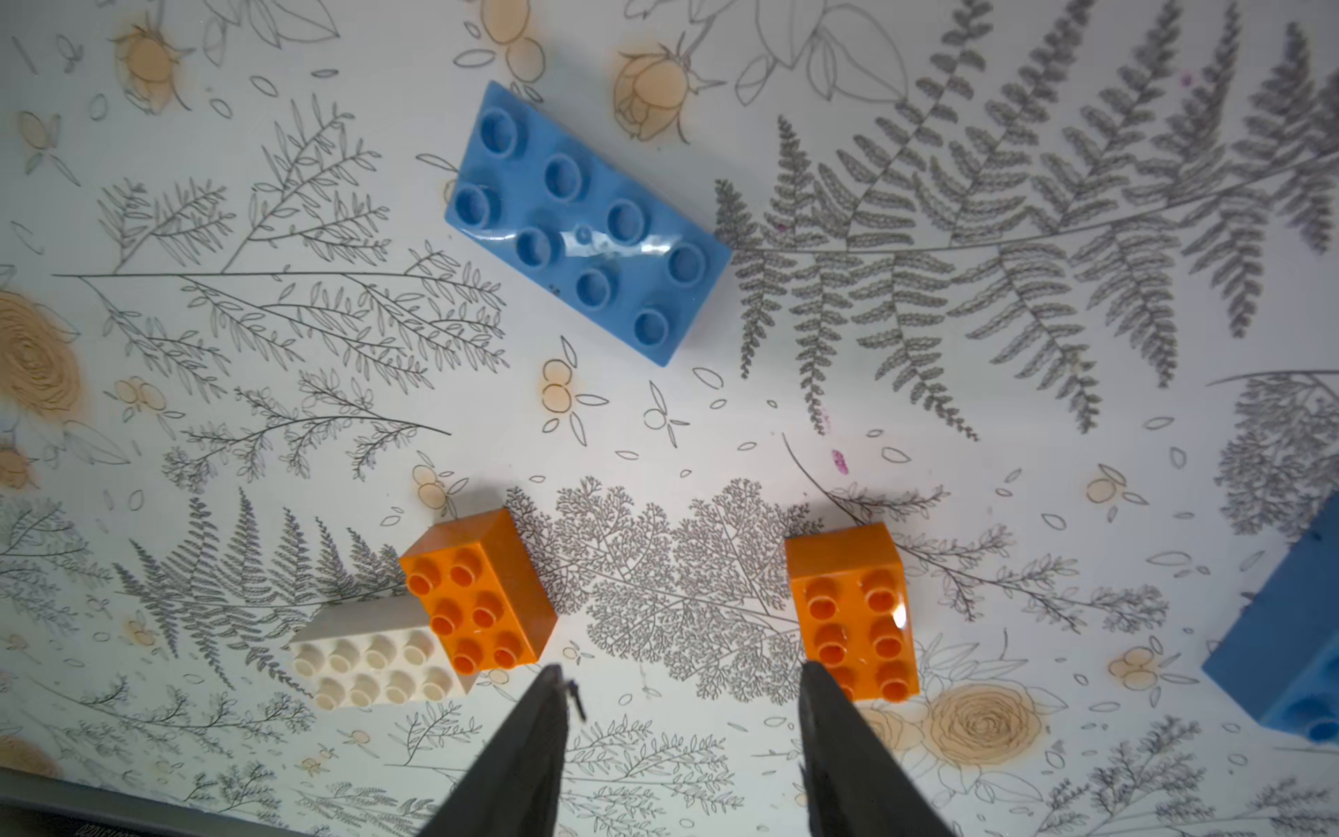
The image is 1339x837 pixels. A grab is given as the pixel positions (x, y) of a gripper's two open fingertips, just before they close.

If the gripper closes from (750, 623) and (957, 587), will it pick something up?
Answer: Yes

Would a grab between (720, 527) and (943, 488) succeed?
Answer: No

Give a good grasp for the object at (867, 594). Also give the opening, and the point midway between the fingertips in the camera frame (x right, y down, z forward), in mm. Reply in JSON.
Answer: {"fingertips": [[765, 614], [935, 590]], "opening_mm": 53, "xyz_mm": [55, 55, 152]}

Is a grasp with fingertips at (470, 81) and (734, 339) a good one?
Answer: Yes

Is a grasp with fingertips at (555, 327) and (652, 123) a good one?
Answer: Yes

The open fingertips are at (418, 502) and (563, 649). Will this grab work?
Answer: Yes

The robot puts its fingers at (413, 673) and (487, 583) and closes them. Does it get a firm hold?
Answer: No

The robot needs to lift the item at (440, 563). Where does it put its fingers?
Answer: [[392, 569], [499, 688]]

